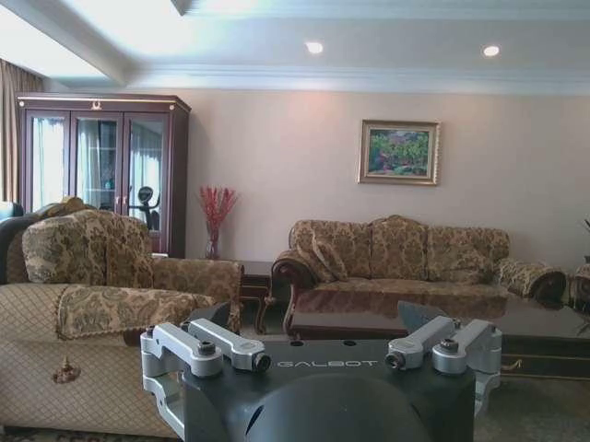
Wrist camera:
Distance to the surface at (41, 38) exceeds distance to the surface at (75, 223) by how much? No need to be exact. Write numbers in words.
=> one hundred eight centimetres
Distance to the surface at (562, 419) exceeds distance to the surface at (121, 398) by how much? No need to be exact. Write numbers in words.
=> thirty-five centimetres
Using depth, how far is the surface at (347, 117) from the surface at (370, 180)? No need to be exact. Write numbers in words.
=> sixty-nine centimetres
What distance is the surface at (122, 53) from the camera at? No need to be exact. Write numbers in words.
=> three hundred fifty-four centimetres
Where along the depth axis is the surface at (370, 180), counting from the camera? No need to be exact. Write numbers in words.
=> three hundred seventy centimetres
Find the depth of the surface at (347, 117). No need to be exact. Write numbers in words.
=> three hundred seventy-one centimetres
Straight-line distance, the surface at (562, 419) to the surface at (41, 38)? No need to be exact. Write numbers in words.
=> four hundred twenty-five centimetres
